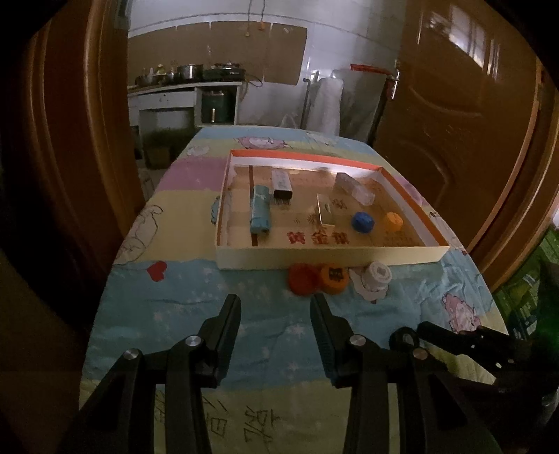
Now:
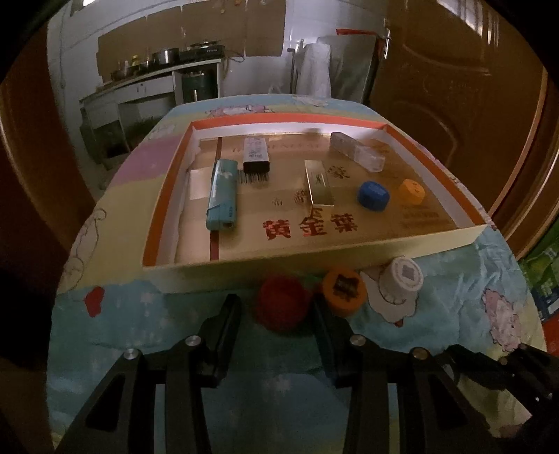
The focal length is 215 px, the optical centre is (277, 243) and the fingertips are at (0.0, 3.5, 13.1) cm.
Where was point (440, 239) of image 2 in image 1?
[408, 252]
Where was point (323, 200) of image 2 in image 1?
[328, 221]
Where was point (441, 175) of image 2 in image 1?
[419, 210]
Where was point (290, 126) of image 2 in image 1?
[305, 163]
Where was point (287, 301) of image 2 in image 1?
[304, 277]
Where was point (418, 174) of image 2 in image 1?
[400, 208]
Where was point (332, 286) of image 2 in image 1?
[328, 274]
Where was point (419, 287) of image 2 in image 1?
[389, 281]
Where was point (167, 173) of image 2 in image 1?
[222, 191]
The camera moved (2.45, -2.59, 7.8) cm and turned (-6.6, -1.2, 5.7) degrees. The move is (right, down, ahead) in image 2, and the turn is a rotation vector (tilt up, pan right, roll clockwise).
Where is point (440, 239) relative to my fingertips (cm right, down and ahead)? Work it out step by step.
Same point in image 1: (408, 252)
Lens distortion: too large to triangulate
Depth by eye ~ 13.5 cm
Right of the camera ~ 13.0 cm
Down from the camera ~ -0.4 cm
From the fingertips = (right, down, depth) - fingertips = (13.0, -0.4, 13.5) - (0.0, 3.5, 13.1) = (13.0, -3.9, 0.4) cm
Between the fingers? no
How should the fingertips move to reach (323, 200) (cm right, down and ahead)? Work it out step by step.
Same point in image 1: (328, 221)
Lens distortion: too large to triangulate
Depth by eye ~ 15.9 cm
Right of the camera ~ 3.5 cm
Down from the camera ~ -3.3 cm
From the fingertips = (right, down, depth) - fingertips = (3.5, -3.3, 15.9) - (0.0, 3.5, 13.1) = (3.5, -6.8, 2.8) cm
Between the fingers? no
